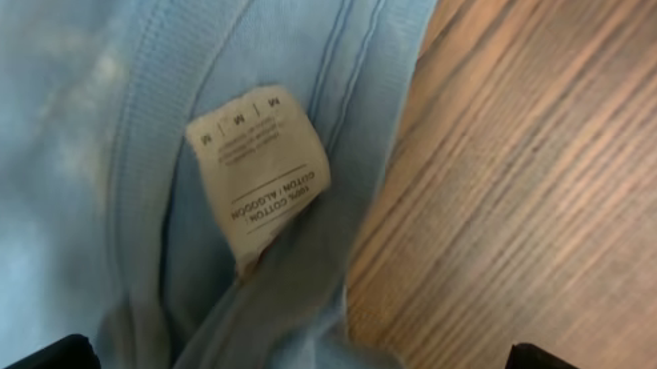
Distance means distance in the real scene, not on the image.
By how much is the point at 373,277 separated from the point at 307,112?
0.062 metres

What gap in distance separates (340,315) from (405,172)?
51 millimetres

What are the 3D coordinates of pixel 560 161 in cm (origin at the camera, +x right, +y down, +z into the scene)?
(7.0, -0.7, 13.5)

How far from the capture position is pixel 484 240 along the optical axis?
0.470ft

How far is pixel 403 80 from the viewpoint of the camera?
0.407ft

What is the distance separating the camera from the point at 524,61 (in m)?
0.126

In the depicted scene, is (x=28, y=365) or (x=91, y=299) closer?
(x=28, y=365)

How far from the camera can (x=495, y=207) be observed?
0.140 metres

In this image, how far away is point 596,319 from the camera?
15.3 cm

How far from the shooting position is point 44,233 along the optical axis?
0.117 meters

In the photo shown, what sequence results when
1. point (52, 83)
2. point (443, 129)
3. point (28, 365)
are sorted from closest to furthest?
point (28, 365) → point (52, 83) → point (443, 129)

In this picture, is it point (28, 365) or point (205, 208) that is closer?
point (28, 365)

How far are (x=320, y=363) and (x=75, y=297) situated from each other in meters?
0.076

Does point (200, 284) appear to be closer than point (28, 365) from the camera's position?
No

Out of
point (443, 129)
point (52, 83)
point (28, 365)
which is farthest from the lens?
point (443, 129)

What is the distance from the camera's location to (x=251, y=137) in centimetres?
11.5

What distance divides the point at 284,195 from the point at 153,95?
1.71 inches

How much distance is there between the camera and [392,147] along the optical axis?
5.16 inches

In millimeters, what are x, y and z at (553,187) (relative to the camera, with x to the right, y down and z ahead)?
(69, 1, 138)

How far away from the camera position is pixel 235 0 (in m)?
0.110

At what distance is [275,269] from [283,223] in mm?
15

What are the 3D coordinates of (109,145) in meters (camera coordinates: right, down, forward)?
(-0.059, -0.011, 0.114)

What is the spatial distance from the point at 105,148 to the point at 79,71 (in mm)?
21
